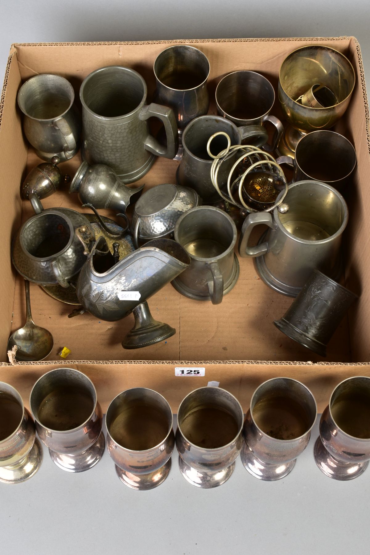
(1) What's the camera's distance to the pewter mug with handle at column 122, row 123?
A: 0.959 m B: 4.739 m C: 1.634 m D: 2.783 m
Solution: A
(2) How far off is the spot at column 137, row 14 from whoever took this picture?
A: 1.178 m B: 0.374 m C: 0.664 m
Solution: A
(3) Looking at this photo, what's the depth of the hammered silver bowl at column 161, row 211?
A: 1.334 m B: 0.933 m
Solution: B
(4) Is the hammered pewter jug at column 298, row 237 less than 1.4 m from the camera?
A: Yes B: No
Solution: A
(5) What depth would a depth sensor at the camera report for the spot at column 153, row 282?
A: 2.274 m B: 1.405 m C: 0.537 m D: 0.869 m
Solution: D
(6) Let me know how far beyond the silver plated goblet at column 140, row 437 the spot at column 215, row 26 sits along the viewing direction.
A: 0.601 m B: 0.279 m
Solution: B
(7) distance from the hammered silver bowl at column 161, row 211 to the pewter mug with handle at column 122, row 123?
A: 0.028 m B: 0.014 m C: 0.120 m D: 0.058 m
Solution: C
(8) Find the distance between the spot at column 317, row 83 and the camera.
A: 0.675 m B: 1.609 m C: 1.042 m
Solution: C
